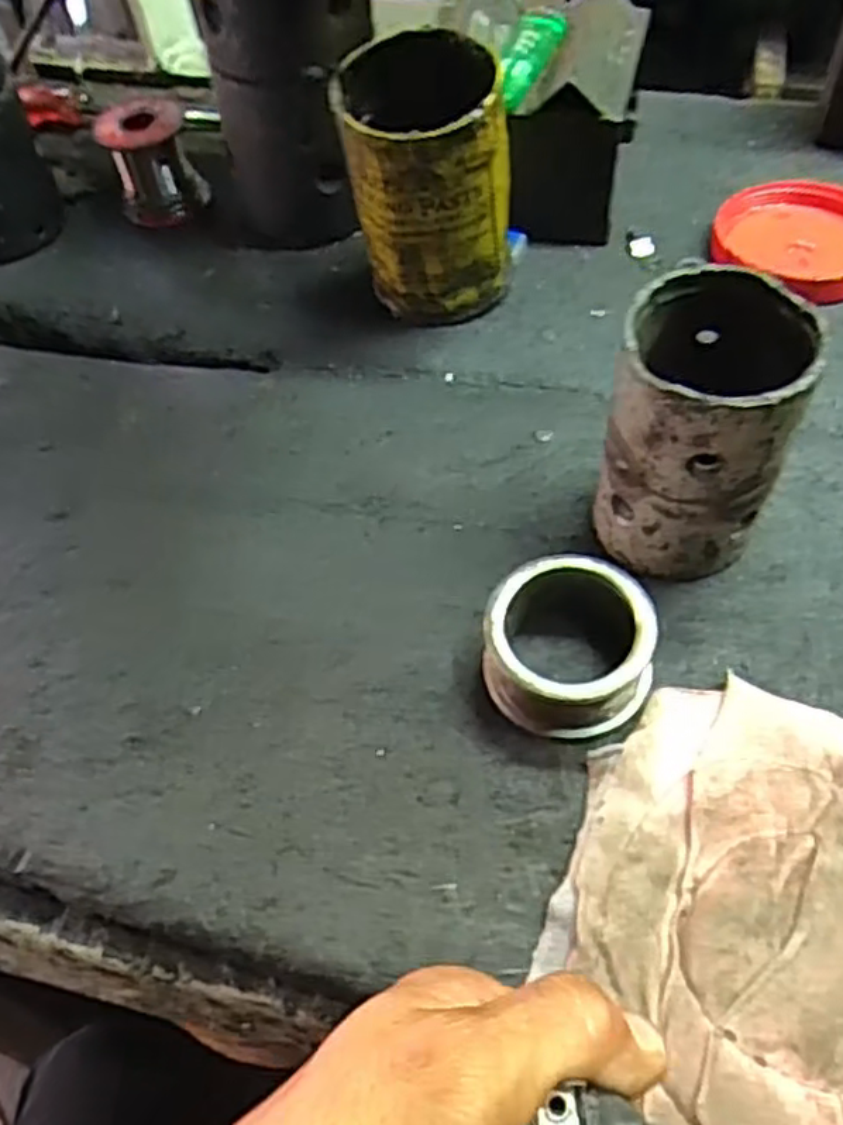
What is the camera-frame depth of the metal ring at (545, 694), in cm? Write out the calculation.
Opposite edges: (569, 554), (569, 740)
Physical size parallel to the image plane ≈ 7.1 cm
Size in the image = 740 - 554 = 186 px
Focal length ≈ 890 px
Depth = focal length × physical size / size in the image = 890 × 7.1 / 186 = 34.0 cm
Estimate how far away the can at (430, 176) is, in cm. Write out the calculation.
Opposite edges: (401, 31), (469, 319)
Physical size parallel to the image plane ≈ 14.3 cm
Size in the image = √((469 - 401)² + (319 - 31)²) = 296 px
Depth = focal length × physical size / size in the image = 890 × 14.3 / 296 = 43.0 cm
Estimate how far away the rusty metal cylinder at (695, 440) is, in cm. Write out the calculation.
Opposite edges: (738, 267), (677, 580)
Physical size parallel to the image plane ≈ 12.3 cm
Size in the image = √((738 - 677)² + (580 - 267)²) = 319 px
Depth = focal length × physical size / size in the image = 890 × 12.3 / 319 = 34.3 cm
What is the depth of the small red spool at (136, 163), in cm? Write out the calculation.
Opposite edges: (141, 98), (142, 227)
Physical size parallel to the image plane ≈ 7.7 cm
Size in the image = √((142 - 141)² + (227 - 98)²) = 129 px
Depth = focal length × physical size / size in the image = 890 × 7.7 / 129 = 53.1 cm
